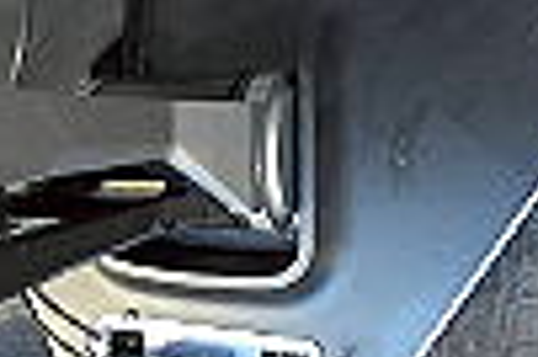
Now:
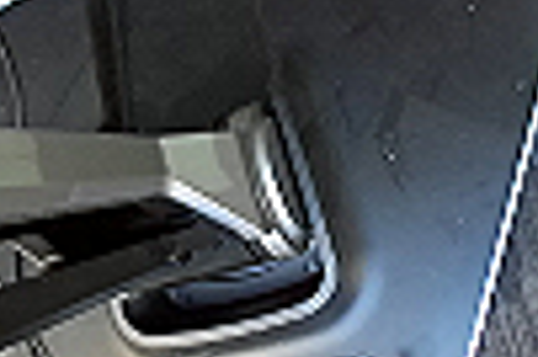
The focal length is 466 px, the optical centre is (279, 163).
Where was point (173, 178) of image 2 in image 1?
[177, 145]
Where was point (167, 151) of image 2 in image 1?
[178, 115]
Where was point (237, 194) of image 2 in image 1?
[235, 172]
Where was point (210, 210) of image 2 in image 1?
[205, 183]
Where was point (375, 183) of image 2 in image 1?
[375, 184]
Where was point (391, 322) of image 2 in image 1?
[348, 317]
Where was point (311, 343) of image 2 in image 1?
[268, 312]
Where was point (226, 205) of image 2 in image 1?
[221, 178]
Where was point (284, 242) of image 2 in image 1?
[269, 220]
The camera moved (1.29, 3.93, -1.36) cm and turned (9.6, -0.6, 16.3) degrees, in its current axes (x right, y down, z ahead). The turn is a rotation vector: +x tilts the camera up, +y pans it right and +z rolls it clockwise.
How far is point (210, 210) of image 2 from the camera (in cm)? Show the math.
In image 1: (205, 183)
Lens distortion: small
Without the rotation = (205, 183) rotated by (-9.6, 0.6, -16.3) degrees = (228, 281)
Shift in y = 281 - 210 = 71 px
Pixels from centre = 281 - 163 = 118 px
Depth = (focal length * move down - pixels from centre * move ahead) / shift = (466 * 3.93 - 118 * (-1.36)) / 71 = (1831.38 - (-160.48)) / 71 = 1991.86 / 71 = 28.1 cm
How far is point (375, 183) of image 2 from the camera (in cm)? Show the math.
In image 1: (375, 184)
Lens distortion: small
Without the rotation = (375, 184) rotated by (-9.6, 0.6, -16.3) degrees = (395, 233)
Shift in y = 233 - 183 = 50 px
Pixels from centre = 233 - 163 = 70 px
Depth = (focal length * move down - pixels from centre * move ahead) / shift = (466 * 3.93 - 70 * (-1.36)) / 50 = (1831.38 - (-95.2)) / 50 = 1926.58 / 50 = 38.5 cm
